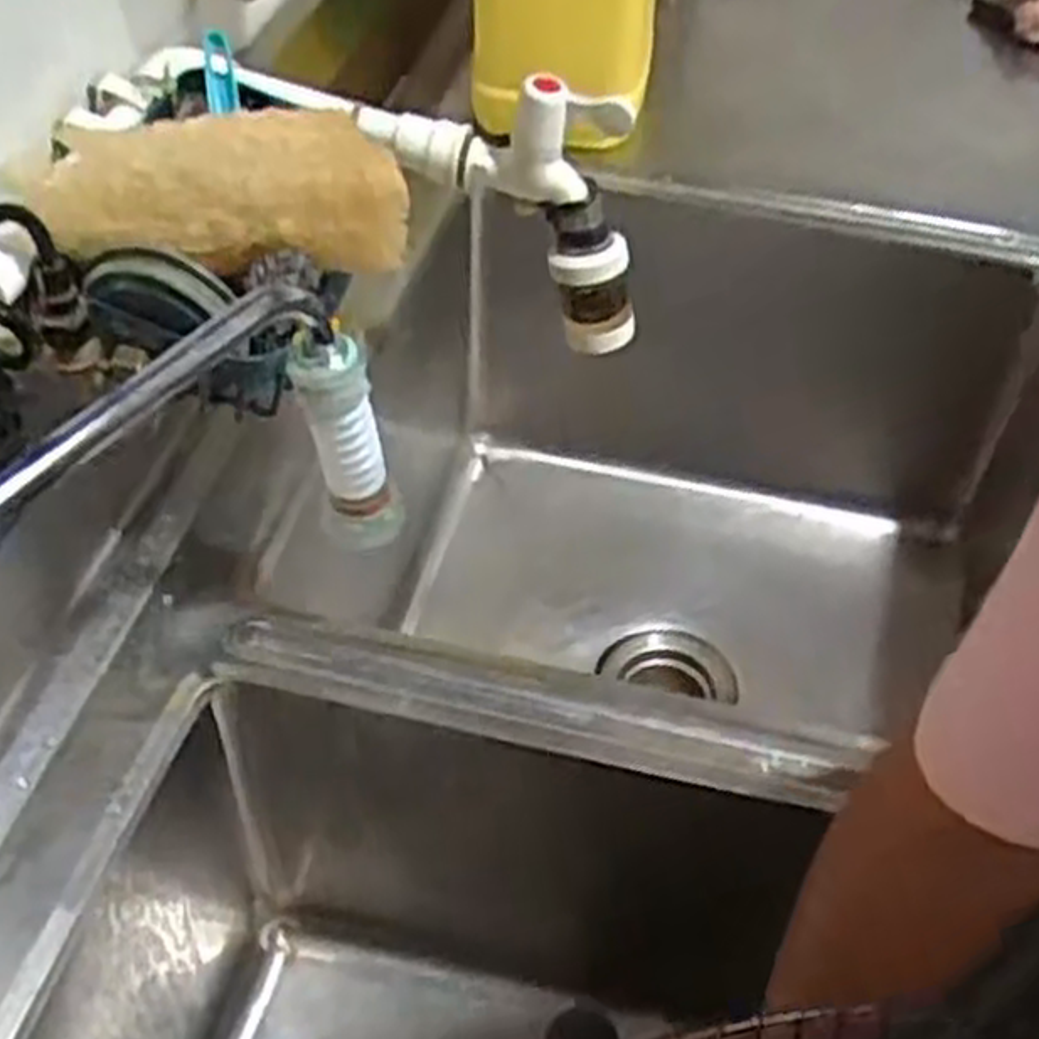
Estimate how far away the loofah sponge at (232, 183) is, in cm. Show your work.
Endpoints: (10, 190), (407, 190)
Actual span ≈ 18.3 cm
Apparent span = 407 - 10 = 397 px
Focal length ≈ 1250 px
Depth = focal length · actual span / apparent span = 1250 · 18.3 / 397 = 57.6 cm
